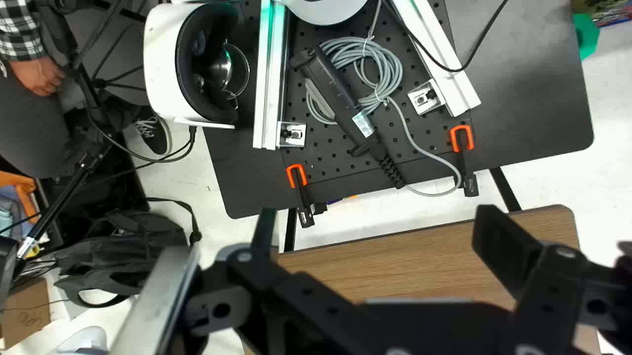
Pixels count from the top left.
* **the black bench @ <524, 98> camera distance:** 531 mm
* **the black bench @ <524, 98> / pixel <488, 312> distance:** 536 mm
* **nearer the camera, pixel <488, 312> or pixel <106, 167>:** pixel <488, 312>
* **pixel <338, 323> distance from viewpoint:** 78 mm
* **pixel <113, 166> depth (from camera):** 1450 mm
* **pixel <324, 270> z-depth:** 683 mm
